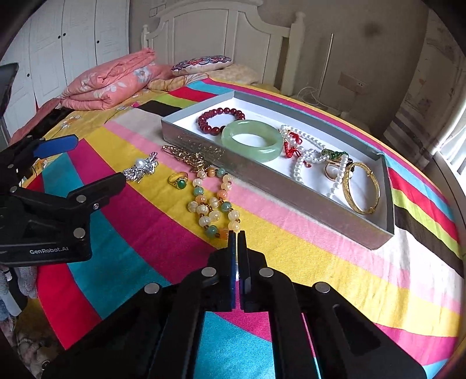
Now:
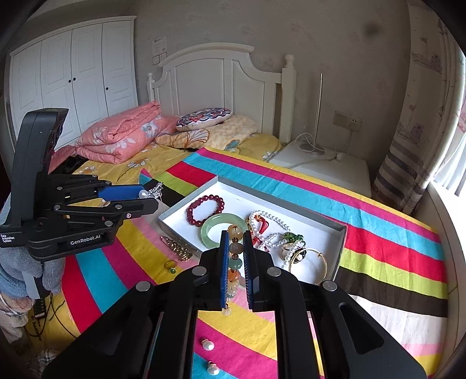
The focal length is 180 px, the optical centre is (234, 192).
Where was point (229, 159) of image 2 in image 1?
[239, 88]
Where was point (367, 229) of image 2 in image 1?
[394, 170]
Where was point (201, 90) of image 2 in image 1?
[201, 39]
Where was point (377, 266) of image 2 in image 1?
[411, 205]
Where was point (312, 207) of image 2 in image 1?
hidden
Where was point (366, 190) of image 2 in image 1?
hidden
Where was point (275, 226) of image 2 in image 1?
[309, 144]
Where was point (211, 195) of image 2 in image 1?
[227, 108]
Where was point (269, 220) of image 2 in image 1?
[301, 137]
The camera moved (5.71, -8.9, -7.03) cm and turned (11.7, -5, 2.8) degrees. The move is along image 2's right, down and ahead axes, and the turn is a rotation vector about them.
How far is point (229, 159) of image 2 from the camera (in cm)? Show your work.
Same point in image 1: (239, 88)
Lens distortion: too large to triangulate
Depth: about 53.7 cm
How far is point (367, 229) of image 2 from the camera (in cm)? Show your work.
Same point in image 1: (394, 170)
Lens distortion: too large to triangulate
Depth: about 29.2 cm
